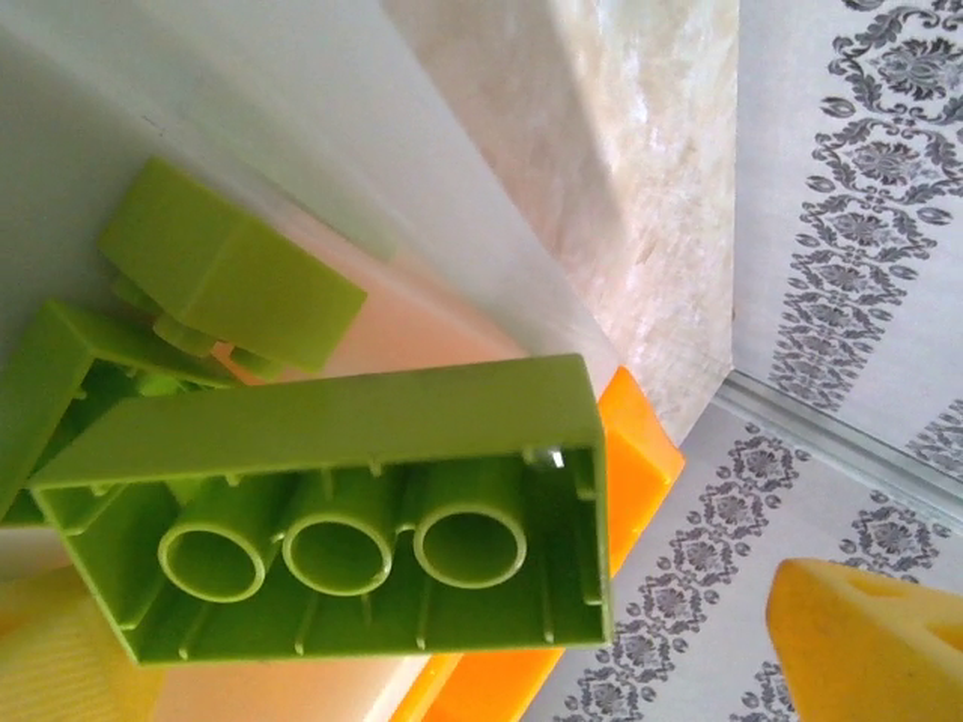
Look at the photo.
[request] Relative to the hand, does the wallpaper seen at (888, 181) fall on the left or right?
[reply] right
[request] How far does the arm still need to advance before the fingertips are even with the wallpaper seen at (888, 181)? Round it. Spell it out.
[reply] nine inches
